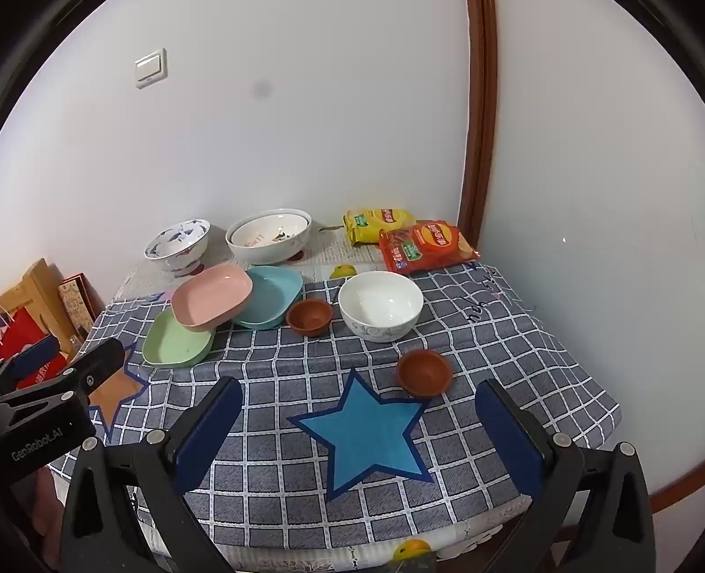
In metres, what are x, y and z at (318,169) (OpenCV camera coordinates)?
(-0.084, -0.289, 0.632)

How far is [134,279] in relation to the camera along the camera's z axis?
0.563m

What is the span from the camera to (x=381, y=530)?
0.191m

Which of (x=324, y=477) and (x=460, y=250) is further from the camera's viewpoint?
(x=460, y=250)

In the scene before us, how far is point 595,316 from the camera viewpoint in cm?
36.1

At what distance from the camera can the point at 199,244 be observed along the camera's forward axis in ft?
1.770

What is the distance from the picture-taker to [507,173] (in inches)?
22.01

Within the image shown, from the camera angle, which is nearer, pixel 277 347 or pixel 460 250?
pixel 277 347

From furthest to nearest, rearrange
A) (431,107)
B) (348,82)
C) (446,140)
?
(446,140) → (431,107) → (348,82)

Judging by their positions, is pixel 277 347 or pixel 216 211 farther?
pixel 216 211

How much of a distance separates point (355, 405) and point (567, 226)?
1.663 feet

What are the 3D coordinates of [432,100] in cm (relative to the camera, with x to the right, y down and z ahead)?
(19.7, -47.6, 55.8)

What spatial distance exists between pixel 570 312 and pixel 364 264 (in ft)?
1.476

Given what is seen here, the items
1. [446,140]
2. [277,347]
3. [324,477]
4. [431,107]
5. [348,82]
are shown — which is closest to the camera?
[324,477]

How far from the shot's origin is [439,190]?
0.713m

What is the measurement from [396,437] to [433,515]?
0.105m

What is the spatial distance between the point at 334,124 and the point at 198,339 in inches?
21.57

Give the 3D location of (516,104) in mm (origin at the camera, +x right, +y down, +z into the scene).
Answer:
(375, -432, 446)

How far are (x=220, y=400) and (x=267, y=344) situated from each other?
33.3cm

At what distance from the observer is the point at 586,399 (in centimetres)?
28.1

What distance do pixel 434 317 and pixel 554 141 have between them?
44.2 centimetres

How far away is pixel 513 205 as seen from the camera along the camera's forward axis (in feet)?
1.861

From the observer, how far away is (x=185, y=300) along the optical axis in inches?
16.90
